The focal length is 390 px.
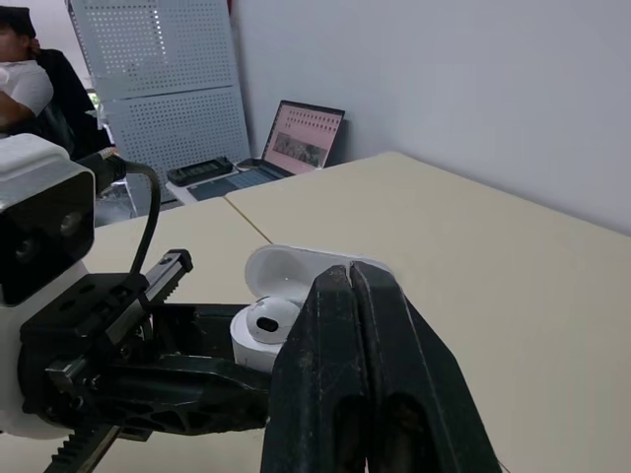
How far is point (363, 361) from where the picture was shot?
0.064 meters

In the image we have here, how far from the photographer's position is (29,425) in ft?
0.413

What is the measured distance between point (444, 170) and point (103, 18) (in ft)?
3.145

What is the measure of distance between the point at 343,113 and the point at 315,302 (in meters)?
0.914

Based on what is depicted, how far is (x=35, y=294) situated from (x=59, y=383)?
0.105 feet

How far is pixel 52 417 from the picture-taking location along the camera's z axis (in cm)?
12.4

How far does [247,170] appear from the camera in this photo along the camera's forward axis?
1.047 meters

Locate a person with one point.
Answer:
[22, 68]

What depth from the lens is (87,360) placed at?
0.118 metres

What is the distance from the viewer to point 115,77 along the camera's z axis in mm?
1042

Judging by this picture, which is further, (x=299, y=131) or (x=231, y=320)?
(x=299, y=131)

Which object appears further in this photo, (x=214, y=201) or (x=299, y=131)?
(x=299, y=131)

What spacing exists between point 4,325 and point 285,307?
0.286 feet

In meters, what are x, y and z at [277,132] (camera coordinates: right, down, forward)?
(-0.113, -0.303, 1.090)

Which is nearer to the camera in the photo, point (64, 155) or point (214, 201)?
point (64, 155)

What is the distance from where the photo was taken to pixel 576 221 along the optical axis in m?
0.557

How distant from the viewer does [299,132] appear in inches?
40.17

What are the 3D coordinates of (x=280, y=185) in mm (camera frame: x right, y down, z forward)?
(-70, -101, 727)

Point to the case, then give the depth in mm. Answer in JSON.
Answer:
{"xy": [252, 354], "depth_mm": 119}
